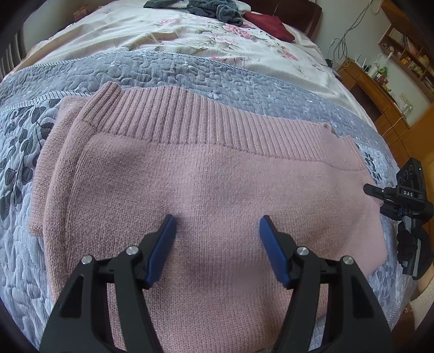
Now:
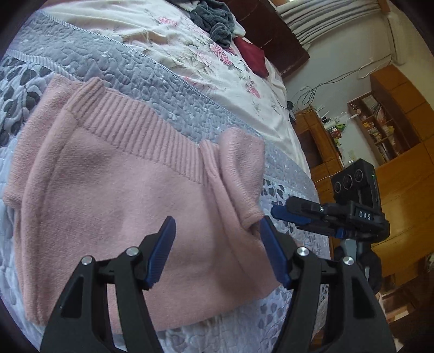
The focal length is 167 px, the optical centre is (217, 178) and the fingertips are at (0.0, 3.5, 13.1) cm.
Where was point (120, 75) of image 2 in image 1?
[137, 76]
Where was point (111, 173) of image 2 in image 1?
[148, 173]
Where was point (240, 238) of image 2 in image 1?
[339, 215]
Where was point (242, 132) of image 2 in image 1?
[296, 95]
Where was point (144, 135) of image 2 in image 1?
[181, 117]
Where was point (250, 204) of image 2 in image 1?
[337, 169]
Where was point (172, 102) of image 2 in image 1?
[207, 83]
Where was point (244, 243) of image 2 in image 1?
[344, 219]
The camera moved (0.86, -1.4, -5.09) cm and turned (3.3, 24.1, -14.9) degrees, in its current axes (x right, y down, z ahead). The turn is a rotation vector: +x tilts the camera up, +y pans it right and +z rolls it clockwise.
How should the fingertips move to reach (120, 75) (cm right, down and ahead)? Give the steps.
Match in image 1: (137, 76)
Lens distortion: too large to triangulate
Depth ≈ 19.8 cm
Right of the camera ≈ -15.9 cm
Down from the camera ≈ -16.6 cm
Offset = (right, down, depth) − fingertips = (-15.9, -16.6, 19.8) − (0.0, 3.5, 13.1) = (-15.9, -20.1, 6.7) cm
Between the fingers? no
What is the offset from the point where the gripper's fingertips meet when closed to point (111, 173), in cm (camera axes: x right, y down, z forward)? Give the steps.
Match in image 1: (148, 173)
Lens distortion: too large to triangulate
Depth ≈ 14.2 cm
Right of the camera ≈ -10.6 cm
Down from the camera ≈ -0.5 cm
Offset = (right, down, depth) − fingertips = (-10.6, -0.5, 14.2) − (0.0, 3.5, 13.1) = (-10.6, -4.0, 1.1) cm
Between the fingers? no
